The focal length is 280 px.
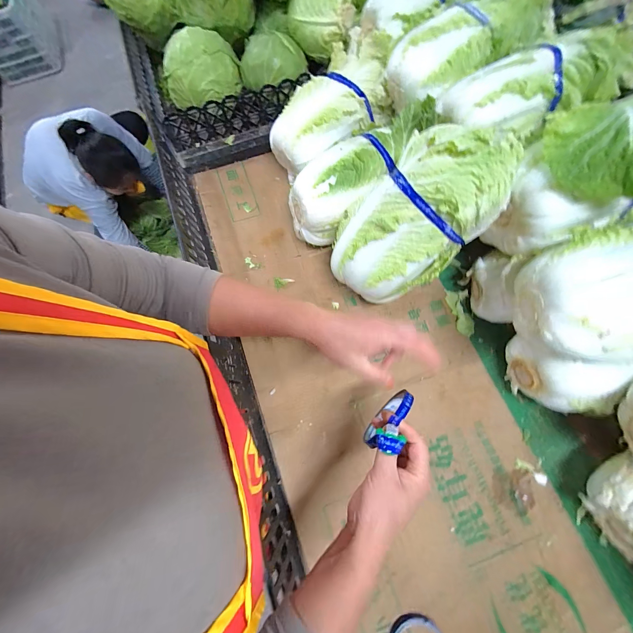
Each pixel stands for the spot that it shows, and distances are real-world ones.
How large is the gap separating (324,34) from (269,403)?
79.6cm

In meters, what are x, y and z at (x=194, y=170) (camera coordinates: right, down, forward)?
(-0.303, -0.363, 0.702)

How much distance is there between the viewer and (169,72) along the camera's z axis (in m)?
0.64

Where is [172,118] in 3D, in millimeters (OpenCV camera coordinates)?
(-331, -454, 647)

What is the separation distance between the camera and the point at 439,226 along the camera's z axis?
0.41 meters

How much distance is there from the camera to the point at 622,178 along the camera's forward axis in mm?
337

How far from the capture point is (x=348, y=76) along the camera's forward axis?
58.4 cm

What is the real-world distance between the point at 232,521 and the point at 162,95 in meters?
1.02

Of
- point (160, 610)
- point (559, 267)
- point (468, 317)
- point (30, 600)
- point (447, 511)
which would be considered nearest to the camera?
point (30, 600)

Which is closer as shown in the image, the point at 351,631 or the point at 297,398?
the point at 351,631

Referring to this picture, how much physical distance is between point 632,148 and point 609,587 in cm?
63.9

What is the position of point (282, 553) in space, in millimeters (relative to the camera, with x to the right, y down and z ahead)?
(-48, 336, 398)

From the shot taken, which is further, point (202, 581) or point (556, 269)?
point (556, 269)

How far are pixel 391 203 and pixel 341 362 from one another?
25.9 centimetres

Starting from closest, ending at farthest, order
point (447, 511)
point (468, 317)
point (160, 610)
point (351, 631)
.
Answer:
1. point (160, 610)
2. point (351, 631)
3. point (447, 511)
4. point (468, 317)

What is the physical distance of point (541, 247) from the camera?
16.00 inches

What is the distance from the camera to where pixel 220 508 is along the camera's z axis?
0.19 meters

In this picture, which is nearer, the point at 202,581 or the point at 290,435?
the point at 202,581

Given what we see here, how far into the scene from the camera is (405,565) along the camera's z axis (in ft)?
1.51

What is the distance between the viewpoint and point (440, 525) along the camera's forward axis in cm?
47.5

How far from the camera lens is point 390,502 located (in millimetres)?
281

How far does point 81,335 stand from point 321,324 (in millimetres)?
218
